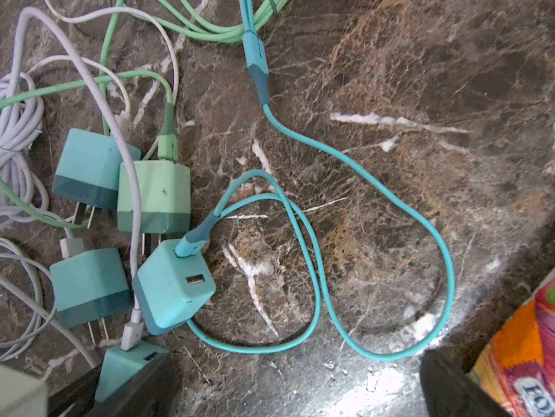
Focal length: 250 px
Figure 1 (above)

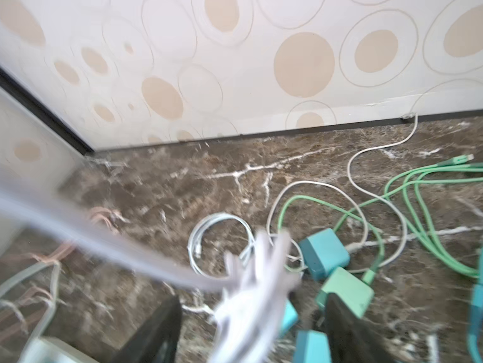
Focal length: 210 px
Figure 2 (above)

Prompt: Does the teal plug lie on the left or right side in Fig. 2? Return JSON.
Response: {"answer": "right"}

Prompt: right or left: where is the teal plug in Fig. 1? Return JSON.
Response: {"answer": "left"}

